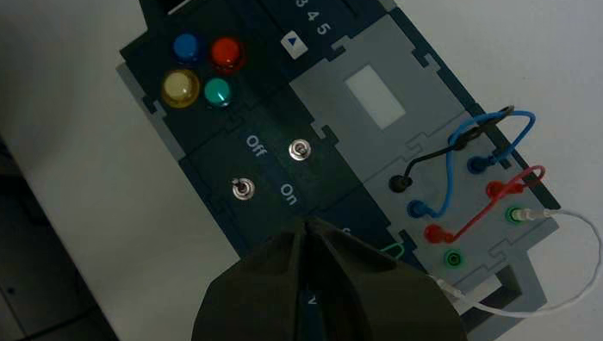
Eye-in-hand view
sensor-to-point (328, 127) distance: 29.0 cm
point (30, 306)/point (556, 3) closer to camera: point (556, 3)
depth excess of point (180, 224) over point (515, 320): 10.0 cm
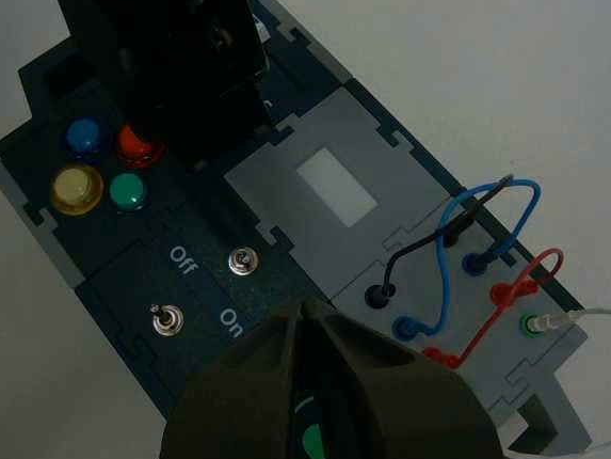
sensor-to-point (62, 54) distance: 29.1 cm
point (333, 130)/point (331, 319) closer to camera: point (331, 319)
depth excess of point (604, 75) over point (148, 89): 26.1 cm
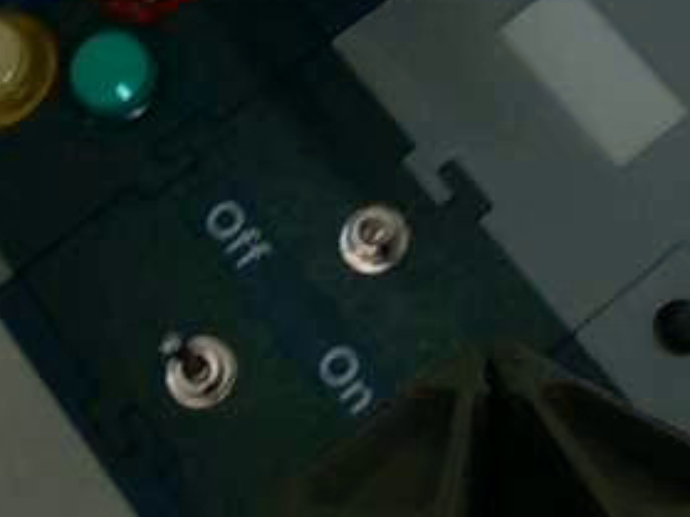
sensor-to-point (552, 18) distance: 27.5 cm
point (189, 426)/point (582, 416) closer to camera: point (582, 416)
